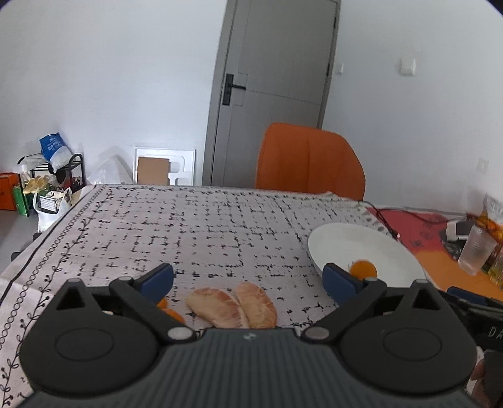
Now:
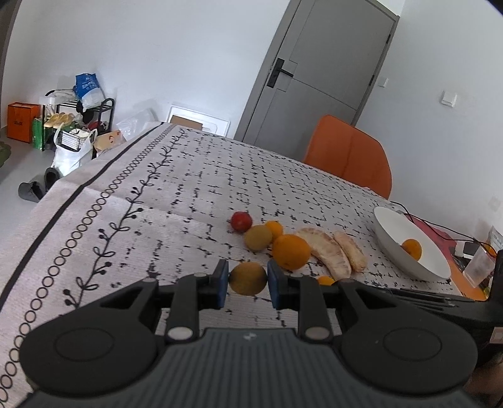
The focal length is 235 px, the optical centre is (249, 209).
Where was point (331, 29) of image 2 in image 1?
[274, 29]
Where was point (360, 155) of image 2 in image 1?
[322, 155]
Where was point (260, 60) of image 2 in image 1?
[209, 81]
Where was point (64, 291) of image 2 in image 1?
[2, 368]
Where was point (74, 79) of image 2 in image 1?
[39, 143]
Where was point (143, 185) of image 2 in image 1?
[54, 271]
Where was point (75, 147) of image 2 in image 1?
[54, 208]
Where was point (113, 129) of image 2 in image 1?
[87, 183]
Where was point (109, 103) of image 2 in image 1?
[77, 158]
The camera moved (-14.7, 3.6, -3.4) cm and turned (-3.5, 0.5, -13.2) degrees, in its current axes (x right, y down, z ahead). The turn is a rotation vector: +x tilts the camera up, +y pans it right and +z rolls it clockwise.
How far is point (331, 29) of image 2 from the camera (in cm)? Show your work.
Match in image 1: (274, 29)
Lens distortion: too large to triangulate
Depth by eye: about 128.8 cm
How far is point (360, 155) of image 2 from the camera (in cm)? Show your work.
Match in image 1: (322, 155)
Lens distortion: too large to triangulate
Depth by eye: about 89.5 cm
